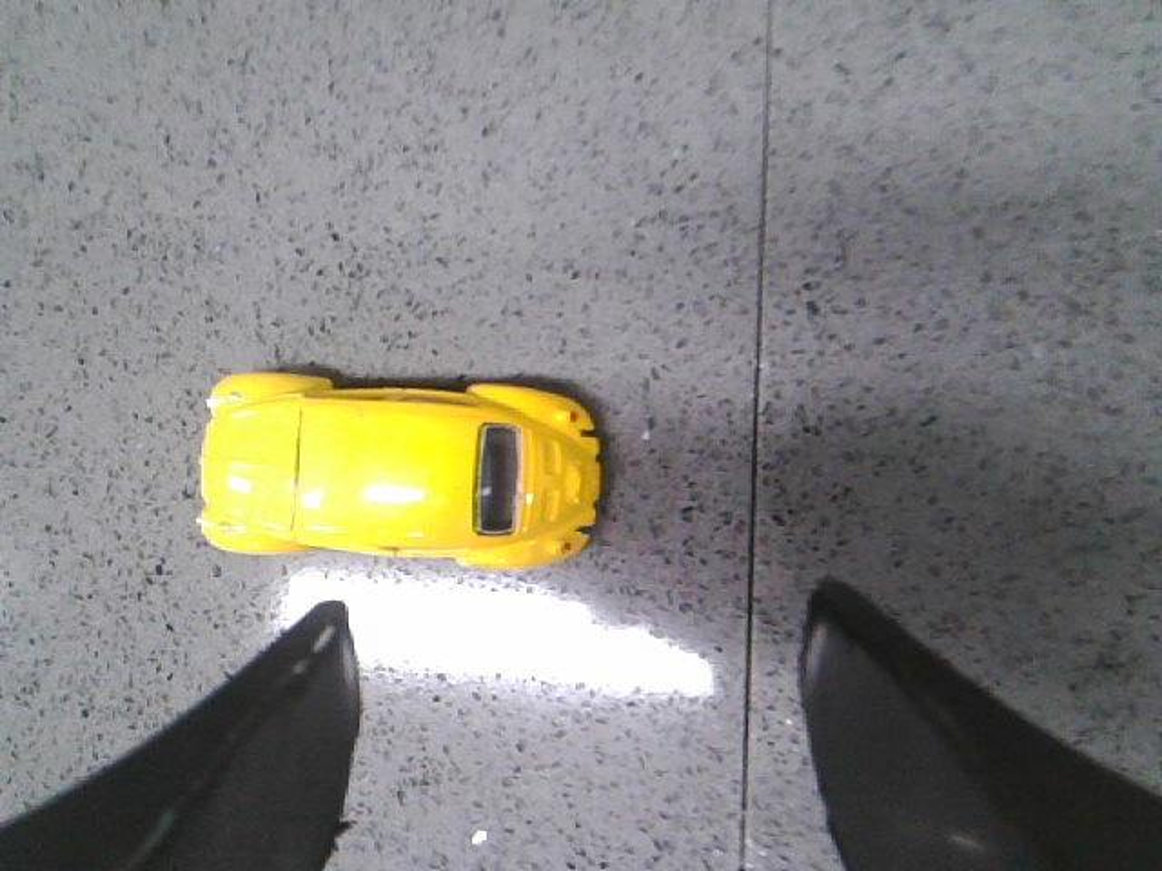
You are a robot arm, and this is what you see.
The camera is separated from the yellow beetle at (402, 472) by 21 centimetres.
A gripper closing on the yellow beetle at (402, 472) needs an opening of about 4 centimetres.
